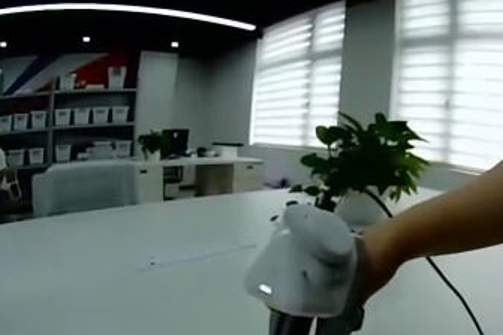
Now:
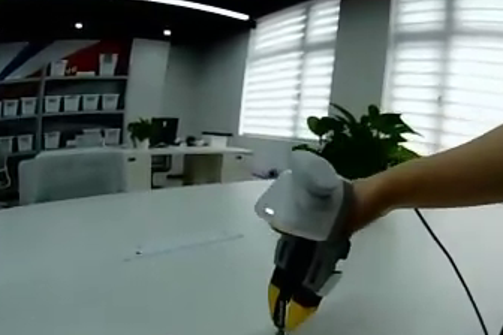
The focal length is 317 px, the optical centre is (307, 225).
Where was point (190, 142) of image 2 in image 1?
[201, 153]
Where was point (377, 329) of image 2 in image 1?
[386, 333]
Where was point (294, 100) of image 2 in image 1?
[303, 110]
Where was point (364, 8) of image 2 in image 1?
[369, 14]
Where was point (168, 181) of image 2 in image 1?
[180, 192]
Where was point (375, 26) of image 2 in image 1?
[380, 32]
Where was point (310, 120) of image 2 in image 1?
[319, 130]
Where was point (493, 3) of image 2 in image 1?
[496, 5]
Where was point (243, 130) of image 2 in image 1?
[253, 140]
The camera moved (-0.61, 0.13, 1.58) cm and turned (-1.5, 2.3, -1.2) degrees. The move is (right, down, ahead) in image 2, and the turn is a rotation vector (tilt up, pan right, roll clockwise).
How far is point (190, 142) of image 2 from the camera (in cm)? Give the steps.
Same point in image 1: (201, 153)
Lens distortion: too large to triangulate
Depth by eye ≈ 338.1 cm
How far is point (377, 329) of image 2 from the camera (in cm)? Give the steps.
Same point in image 1: (386, 333)
Lens distortion: too large to triangulate
Depth by eye ≈ 42.0 cm
